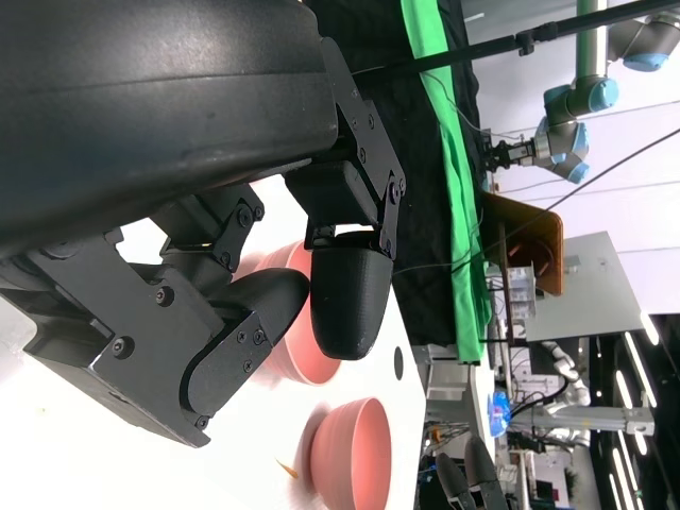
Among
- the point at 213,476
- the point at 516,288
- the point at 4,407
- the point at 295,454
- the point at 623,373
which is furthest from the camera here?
the point at 623,373

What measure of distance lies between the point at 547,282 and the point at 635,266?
4.536 feet

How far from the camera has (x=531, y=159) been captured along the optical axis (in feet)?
4.600

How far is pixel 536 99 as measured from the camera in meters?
1.882

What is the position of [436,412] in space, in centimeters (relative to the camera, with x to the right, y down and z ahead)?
(31.8, 55.6, 147.8)

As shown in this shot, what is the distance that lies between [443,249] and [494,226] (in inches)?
11.68

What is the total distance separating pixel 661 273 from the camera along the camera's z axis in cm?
215.2

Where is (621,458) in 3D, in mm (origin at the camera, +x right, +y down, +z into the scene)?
(2605, 1930, 3947)

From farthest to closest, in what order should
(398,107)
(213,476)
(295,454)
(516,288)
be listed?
(516,288)
(398,107)
(295,454)
(213,476)

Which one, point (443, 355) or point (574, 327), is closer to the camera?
point (443, 355)

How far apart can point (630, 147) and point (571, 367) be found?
1370mm

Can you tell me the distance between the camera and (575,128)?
1.371 m

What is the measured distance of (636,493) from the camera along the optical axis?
3.797 m

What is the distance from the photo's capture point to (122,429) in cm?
22.6

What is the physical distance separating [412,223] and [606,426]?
2.196 meters

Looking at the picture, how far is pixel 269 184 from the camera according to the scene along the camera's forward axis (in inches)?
16.02

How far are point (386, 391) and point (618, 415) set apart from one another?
2393 millimetres

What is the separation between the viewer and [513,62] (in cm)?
184.3

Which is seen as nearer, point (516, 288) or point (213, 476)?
point (213, 476)

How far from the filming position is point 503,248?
1117 millimetres

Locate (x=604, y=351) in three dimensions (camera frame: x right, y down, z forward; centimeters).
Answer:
(273.3, 102.0, 442.1)

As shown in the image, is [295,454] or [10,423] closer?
[10,423]

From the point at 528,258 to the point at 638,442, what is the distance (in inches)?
156.78
